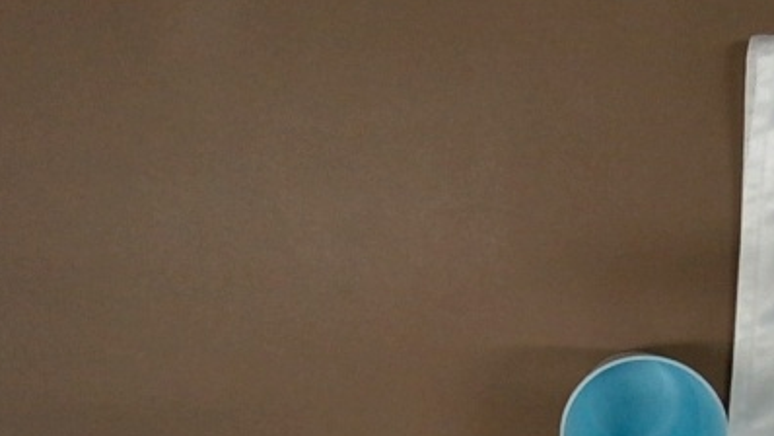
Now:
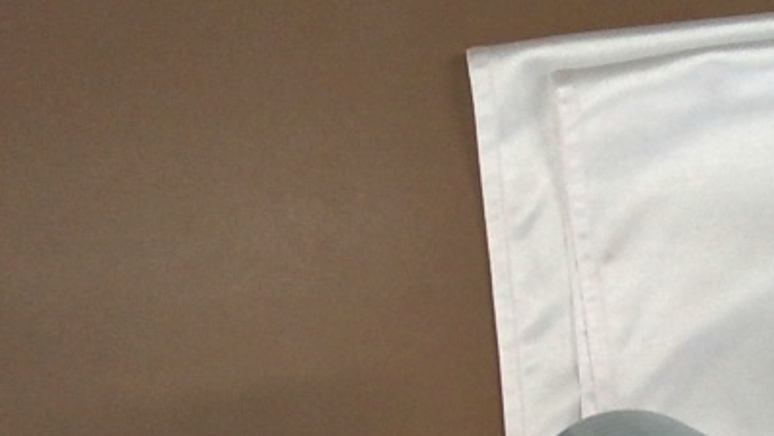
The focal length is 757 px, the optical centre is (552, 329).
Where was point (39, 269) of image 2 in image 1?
[309, 200]
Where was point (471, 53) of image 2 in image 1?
[757, 40]
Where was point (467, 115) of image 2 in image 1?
[738, 99]
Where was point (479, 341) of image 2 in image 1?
[716, 318]
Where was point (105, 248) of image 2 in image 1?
[374, 186]
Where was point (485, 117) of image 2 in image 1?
[762, 103]
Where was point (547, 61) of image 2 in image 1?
out of view
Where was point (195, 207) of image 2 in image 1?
[464, 157]
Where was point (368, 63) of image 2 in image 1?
[650, 38]
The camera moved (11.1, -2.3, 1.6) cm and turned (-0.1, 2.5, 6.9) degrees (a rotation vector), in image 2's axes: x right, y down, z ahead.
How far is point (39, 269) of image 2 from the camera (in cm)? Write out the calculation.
In image 1: (309, 200)
Lens distortion: small
Without the rotation = (309, 200) rotated by (0.1, -2.5, -6.9) degrees = (258, 229)
Parallax in x = 258 - 39 = 219 px
Pixels from centre = 258 - 552 = -294 px
Depth = (focal length * move right - pixels from centre * move ahead) / parallax = (757 * 11.1 - (-294) * 1.6) / 219 = (8402.7 - (-470.4)) / 219 = 8873.1 / 219 = 40.5 cm
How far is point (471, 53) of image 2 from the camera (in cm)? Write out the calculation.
In image 1: (757, 40)
Lens distortion: small
Without the rotation = (757, 40) rotated by (0.1, -2.5, -6.9) degrees = (686, 21)
Parallax in x = 686 - 471 = 215 px
Pixels from centre = 686 - 552 = 134 px
Depth = (focal length * move right - pixels from centre * move ahead) / parallax = (757 * 11.1 - 134 * 1.6) / 215 = (8402.7 - 214.4) / 215 = 8188.3 / 215 = 38.1 cm
